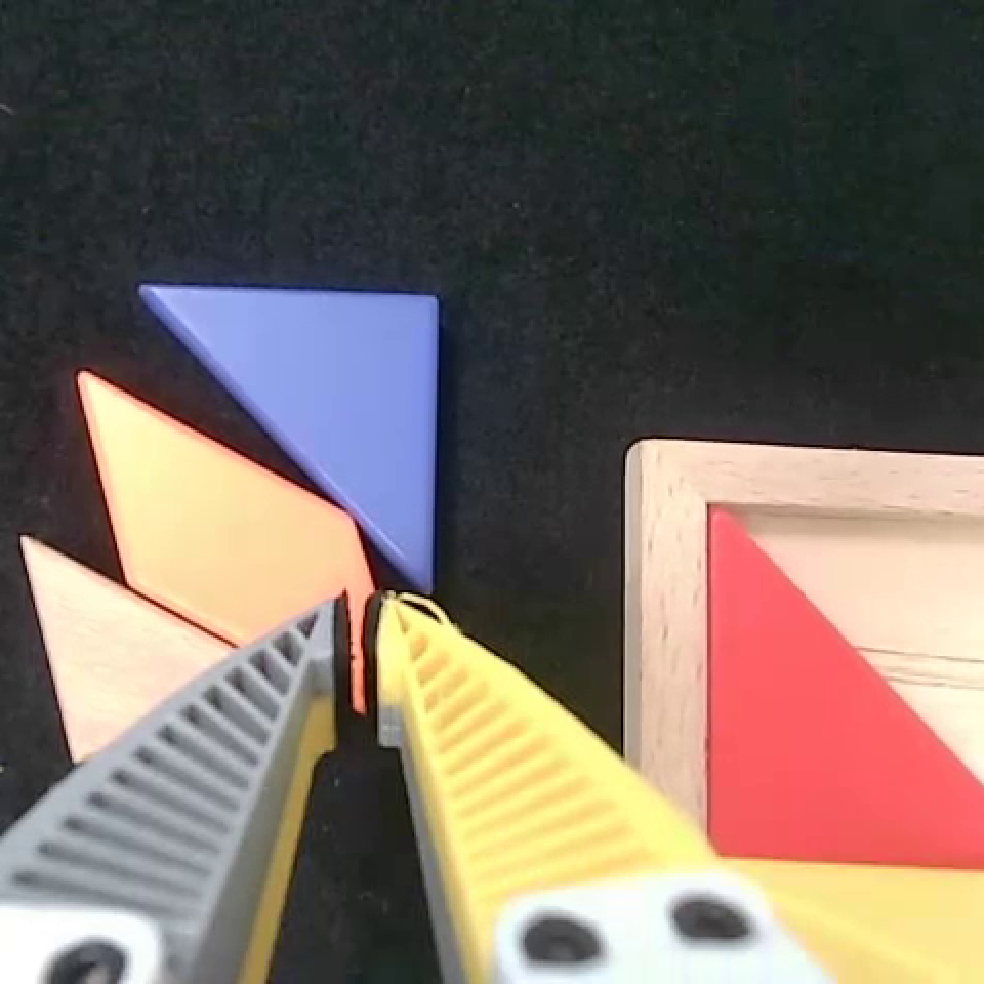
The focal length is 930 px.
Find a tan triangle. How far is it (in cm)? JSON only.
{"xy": [121, 654], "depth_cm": 13.8}
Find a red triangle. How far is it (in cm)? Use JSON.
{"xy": [829, 769], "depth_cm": 13.5}
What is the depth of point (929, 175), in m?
0.166
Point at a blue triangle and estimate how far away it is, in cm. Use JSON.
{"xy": [337, 370], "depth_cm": 14.6}
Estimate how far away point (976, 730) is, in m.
0.145
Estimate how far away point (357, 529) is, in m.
0.142
